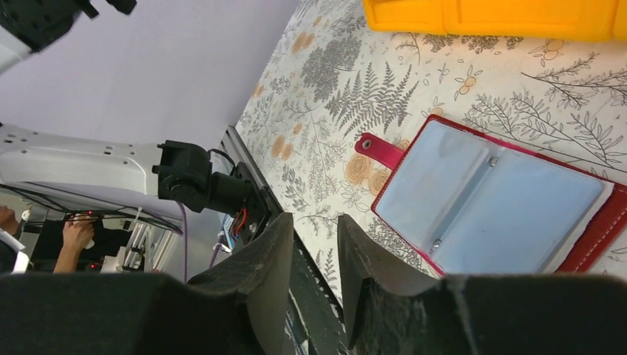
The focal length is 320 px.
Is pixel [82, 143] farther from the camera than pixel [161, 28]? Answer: no
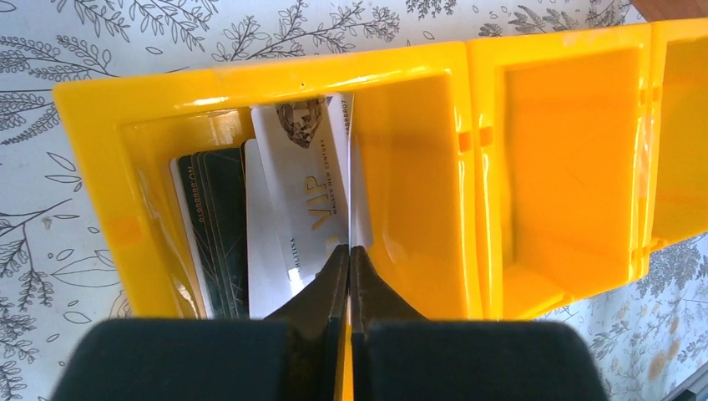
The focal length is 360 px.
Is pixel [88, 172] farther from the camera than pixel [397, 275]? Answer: no
